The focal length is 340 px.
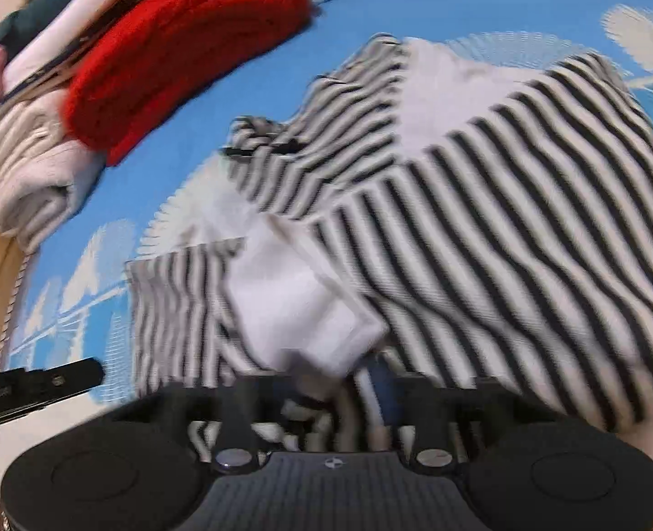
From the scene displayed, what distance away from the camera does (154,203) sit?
439 mm

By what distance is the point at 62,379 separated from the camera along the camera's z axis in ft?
0.596

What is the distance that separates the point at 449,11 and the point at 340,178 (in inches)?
14.95

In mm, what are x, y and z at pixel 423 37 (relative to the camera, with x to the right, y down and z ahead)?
(120, -292, 352)

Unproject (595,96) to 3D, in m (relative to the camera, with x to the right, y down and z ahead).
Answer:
(0.171, -0.112, 0.148)

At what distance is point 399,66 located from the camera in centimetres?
23.2

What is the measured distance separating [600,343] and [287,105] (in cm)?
40.5

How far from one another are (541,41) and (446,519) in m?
0.419

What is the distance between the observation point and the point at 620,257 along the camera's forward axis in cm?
12.5

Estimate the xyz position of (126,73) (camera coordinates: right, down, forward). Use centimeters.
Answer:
(-38.8, -37.5, 49.9)

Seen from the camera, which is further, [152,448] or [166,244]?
[166,244]

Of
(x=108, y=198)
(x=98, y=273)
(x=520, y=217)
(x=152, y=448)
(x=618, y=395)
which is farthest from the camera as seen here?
(x=108, y=198)

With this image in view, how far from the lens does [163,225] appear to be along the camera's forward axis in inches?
15.30

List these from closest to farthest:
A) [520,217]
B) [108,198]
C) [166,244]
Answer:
[520,217]
[166,244]
[108,198]

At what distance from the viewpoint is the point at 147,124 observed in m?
0.623

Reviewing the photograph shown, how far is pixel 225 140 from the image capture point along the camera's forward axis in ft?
1.395

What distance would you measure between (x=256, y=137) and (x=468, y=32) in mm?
296

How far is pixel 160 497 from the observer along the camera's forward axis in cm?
4.2

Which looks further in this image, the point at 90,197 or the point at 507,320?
the point at 90,197

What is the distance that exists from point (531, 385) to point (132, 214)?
0.540 m

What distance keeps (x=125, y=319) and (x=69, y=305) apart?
0.238 metres

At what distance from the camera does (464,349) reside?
14.8 centimetres
